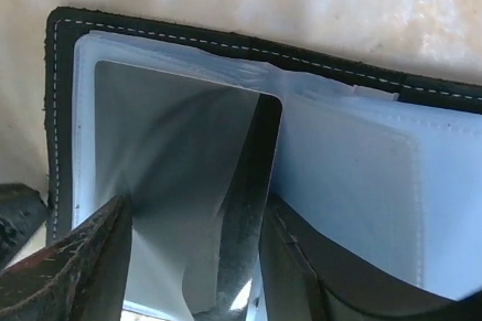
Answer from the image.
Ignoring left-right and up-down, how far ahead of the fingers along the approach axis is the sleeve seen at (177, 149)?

8 millimeters or so.

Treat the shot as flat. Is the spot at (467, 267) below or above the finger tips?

The spot at (467, 267) appears below the finger tips in the shot.

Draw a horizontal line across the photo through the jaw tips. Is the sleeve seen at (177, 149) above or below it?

In the photo, the sleeve seen at (177, 149) is above the jaw tips.

